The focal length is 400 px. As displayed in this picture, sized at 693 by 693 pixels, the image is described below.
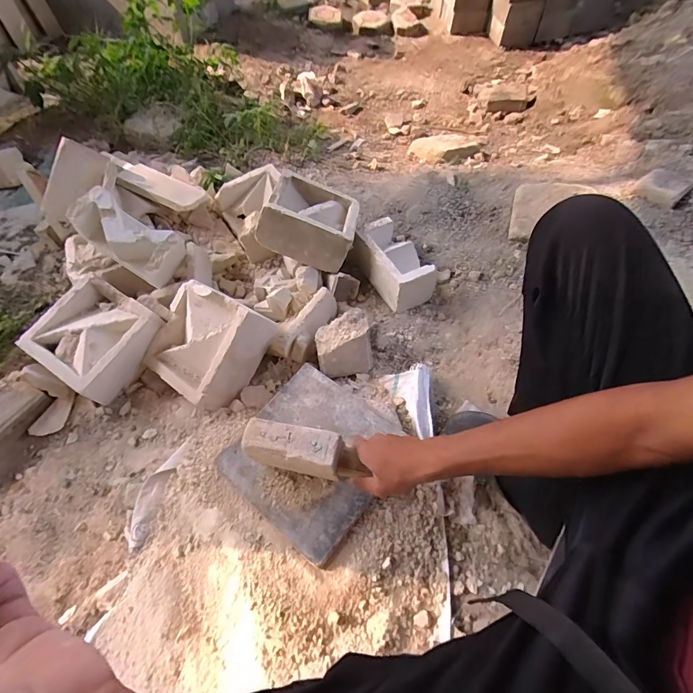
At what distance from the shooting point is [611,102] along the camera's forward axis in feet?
4.91

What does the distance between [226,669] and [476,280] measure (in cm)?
83.9

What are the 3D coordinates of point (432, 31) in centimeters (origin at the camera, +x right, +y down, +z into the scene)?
(46.8, -170.6, 215.5)

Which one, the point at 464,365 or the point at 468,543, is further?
the point at 464,365

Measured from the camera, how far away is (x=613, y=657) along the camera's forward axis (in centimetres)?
28.9

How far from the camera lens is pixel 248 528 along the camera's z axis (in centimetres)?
60.6

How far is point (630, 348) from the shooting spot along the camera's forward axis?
0.42 meters

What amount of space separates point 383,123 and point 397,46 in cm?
74.6

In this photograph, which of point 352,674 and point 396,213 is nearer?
point 352,674

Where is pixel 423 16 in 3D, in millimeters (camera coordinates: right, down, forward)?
(425, -1824, 2197)

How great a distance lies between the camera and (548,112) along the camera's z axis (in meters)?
1.67

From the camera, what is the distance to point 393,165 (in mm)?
1443

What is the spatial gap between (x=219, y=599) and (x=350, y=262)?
29.72 inches

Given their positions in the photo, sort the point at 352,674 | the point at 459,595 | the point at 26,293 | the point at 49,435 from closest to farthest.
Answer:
the point at 352,674, the point at 459,595, the point at 49,435, the point at 26,293

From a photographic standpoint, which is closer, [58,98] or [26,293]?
[26,293]

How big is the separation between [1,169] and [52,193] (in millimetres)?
522

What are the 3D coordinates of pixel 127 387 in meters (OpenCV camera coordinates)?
(-0.454, 0.085, 0.826)

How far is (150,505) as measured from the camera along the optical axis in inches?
26.28

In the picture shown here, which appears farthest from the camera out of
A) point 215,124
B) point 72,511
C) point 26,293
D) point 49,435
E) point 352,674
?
point 215,124

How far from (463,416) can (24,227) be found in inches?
51.57

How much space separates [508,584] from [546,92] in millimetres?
1951

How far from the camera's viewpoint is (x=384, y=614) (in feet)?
1.84

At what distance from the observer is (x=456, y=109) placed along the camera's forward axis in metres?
1.81
